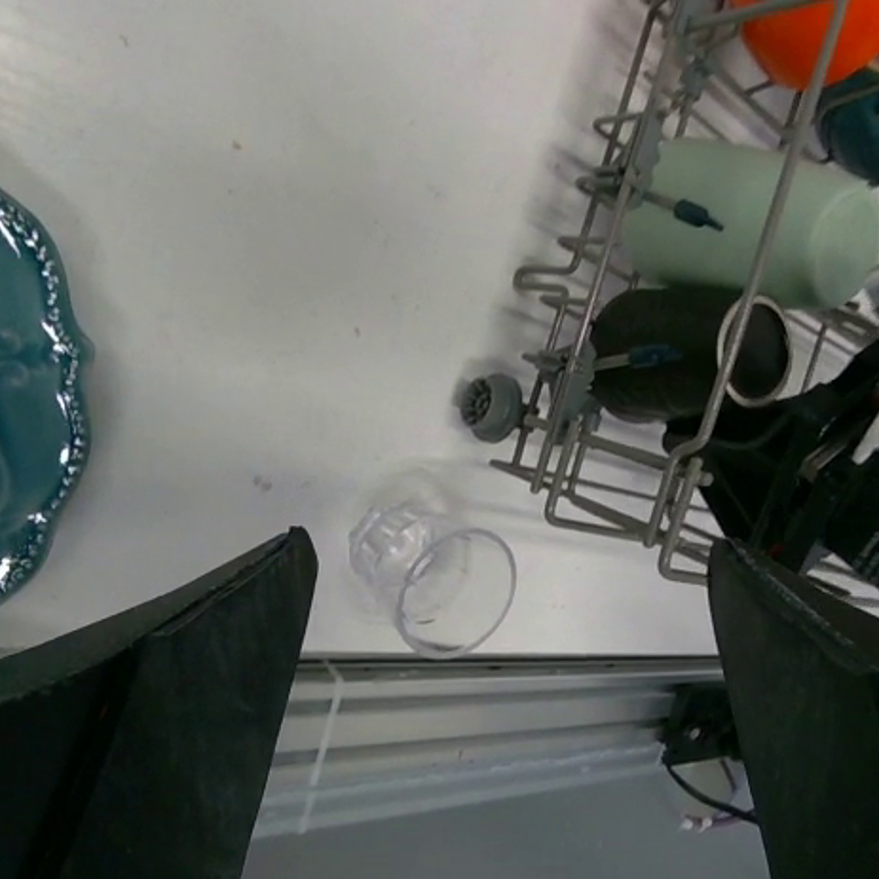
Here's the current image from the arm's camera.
(1) In this shot, which object is farther from the gripper's fingertips, the orange bowl located at (x=783, y=42) or the pale green mug located at (x=826, y=251)?
Solution: orange bowl
(2) The teal plate located at (x=12, y=350) stays put; to reach it, must the orange bowl located at (x=783, y=42) move farther from the camera or closer to it?
Solution: closer
(3) Against the teal plate located at (x=12, y=350), is the orange bowl located at (x=783, y=42) positioned right or left in this shot?
Solution: right
(4) vertically in the picture, does the teal plate located at (x=12, y=350) go down or up to reach the orange bowl located at (x=783, y=42)?
Solution: up
